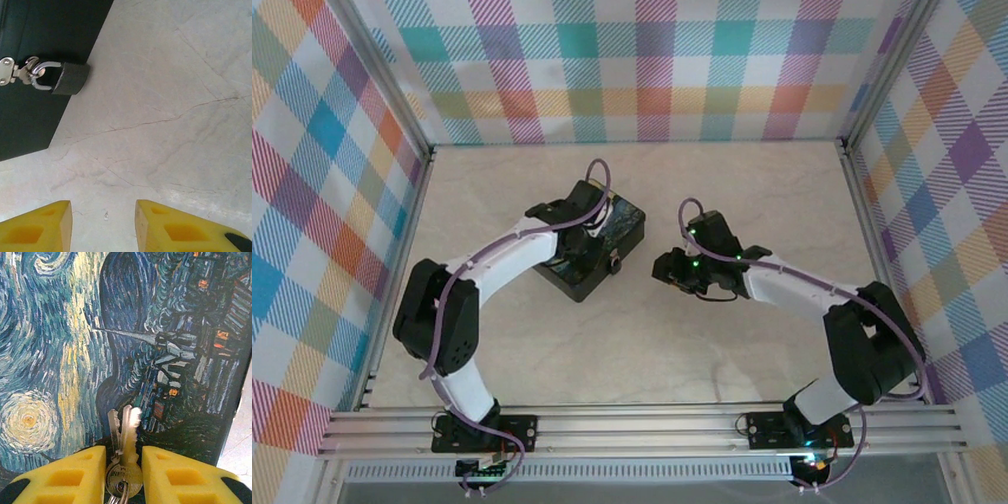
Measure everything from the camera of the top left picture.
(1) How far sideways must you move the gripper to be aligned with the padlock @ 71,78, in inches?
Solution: 1.0 in to the left
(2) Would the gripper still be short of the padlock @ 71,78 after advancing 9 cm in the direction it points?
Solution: Yes
